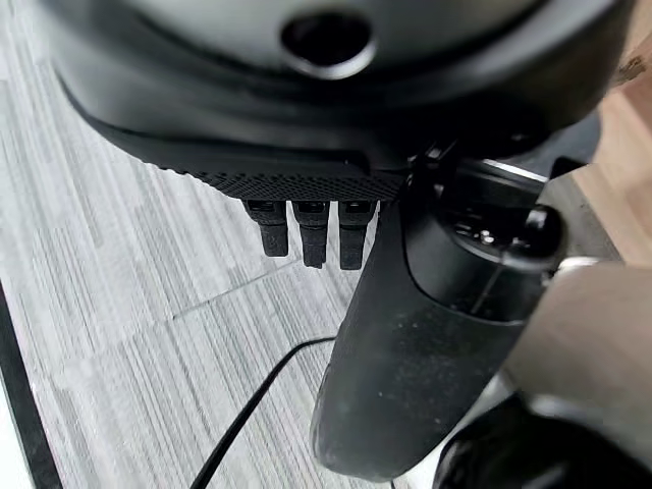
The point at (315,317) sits 59.8 centimeters from the camera.
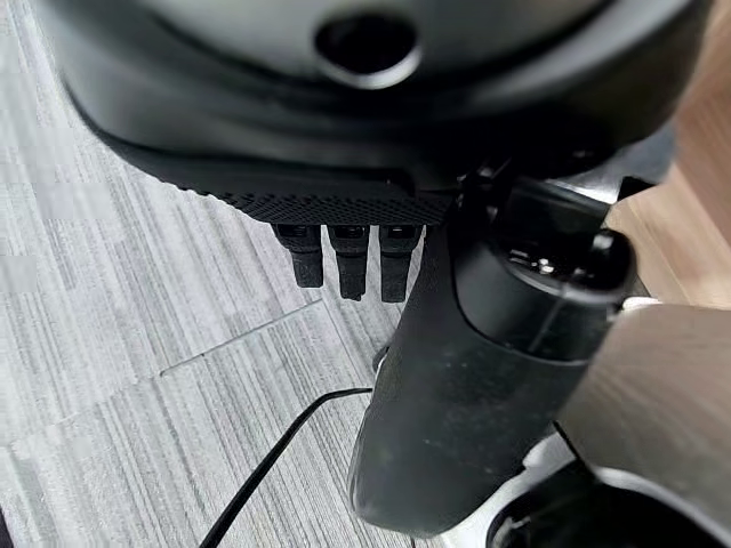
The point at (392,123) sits 5.1 centimeters from the camera.
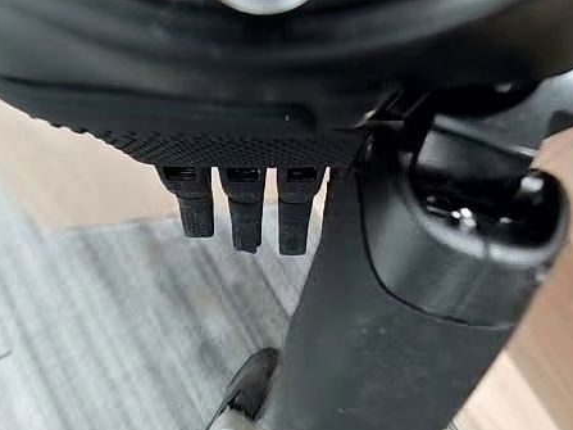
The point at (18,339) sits 56.4 centimeters from the camera.
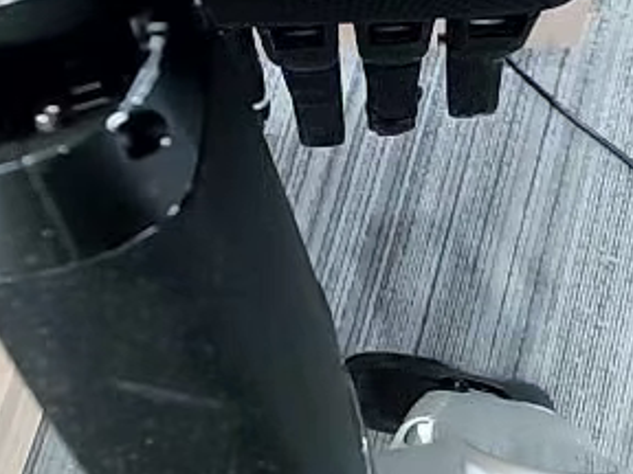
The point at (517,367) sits 59.2 centimeters from the camera.
